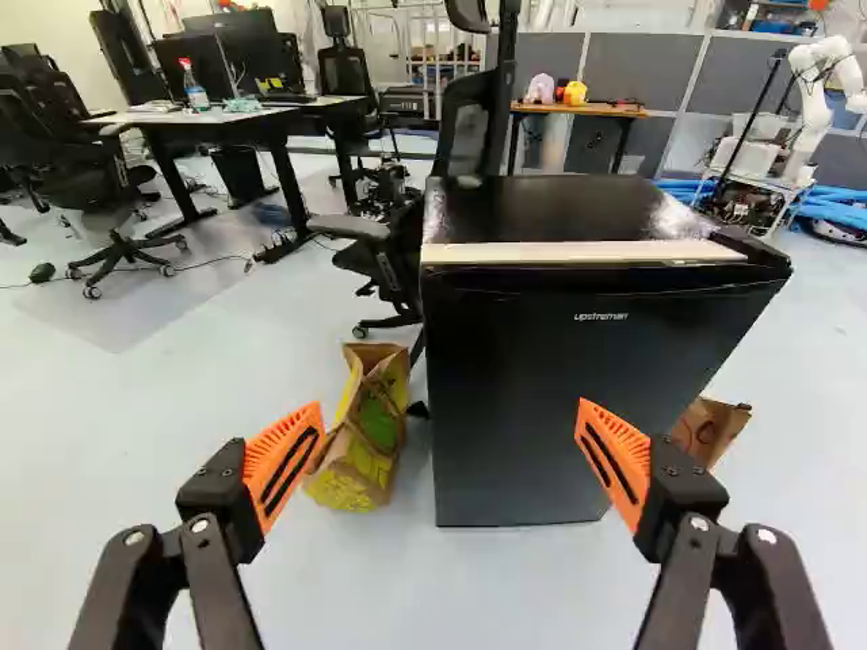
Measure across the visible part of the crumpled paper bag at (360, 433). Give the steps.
Real size ≈ 48.3 cm
Edge pixels: (341, 509), (384, 342)
Size in pixels = √((384 − 341)² + (509 − 342)²) = 172 px
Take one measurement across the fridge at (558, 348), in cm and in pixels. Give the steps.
Real size ≈ 44.9 cm
Edge pixels: (427, 354), (738, 341)
Size in pixels = √((738 − 427)² + (354 − 341)²) = 311 px
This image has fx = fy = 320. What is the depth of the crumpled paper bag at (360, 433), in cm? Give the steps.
Distance from the camera = focal length × real size ÷ size in pixels = 320 × 48.3 ÷ 172 = 89.9 cm
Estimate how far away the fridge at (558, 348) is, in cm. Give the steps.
Distance from the camera = focal length × real size ÷ size in pixels = 320 × 44.9 ÷ 311 = 46.2 cm
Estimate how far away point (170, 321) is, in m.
1.625
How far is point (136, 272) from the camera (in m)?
2.026
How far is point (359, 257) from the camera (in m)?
1.112
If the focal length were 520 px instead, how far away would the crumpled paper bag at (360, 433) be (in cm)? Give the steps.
Distance from the camera = focal length × real size ÷ size in pixels = 520 × 48.3 ÷ 172 = 146.0 cm
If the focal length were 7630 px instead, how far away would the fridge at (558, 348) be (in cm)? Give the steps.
Distance from the camera = focal length × real size ÷ size in pixels = 7630 × 44.9 ÷ 311 = 1101.6 cm
